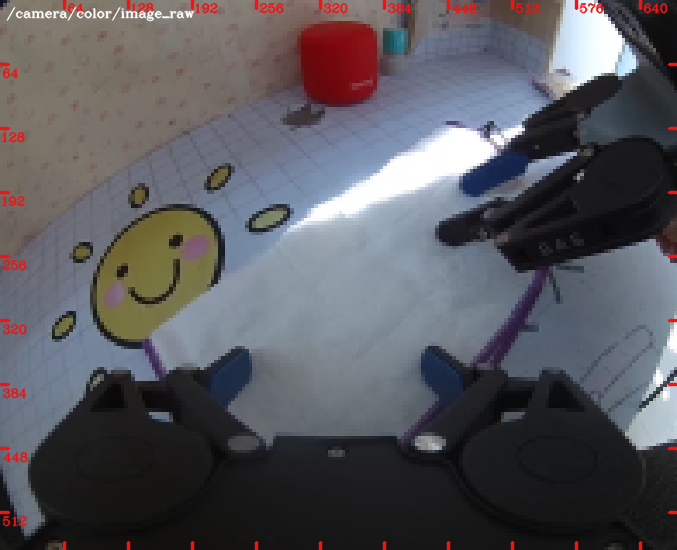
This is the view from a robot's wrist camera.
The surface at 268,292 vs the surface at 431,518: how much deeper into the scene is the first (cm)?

13.7

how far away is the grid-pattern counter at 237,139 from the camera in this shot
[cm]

26.6

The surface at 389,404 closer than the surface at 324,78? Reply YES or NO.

YES.

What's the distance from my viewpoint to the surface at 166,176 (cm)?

24.8

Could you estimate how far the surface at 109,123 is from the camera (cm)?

21.8

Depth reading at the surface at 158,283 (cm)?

19.0

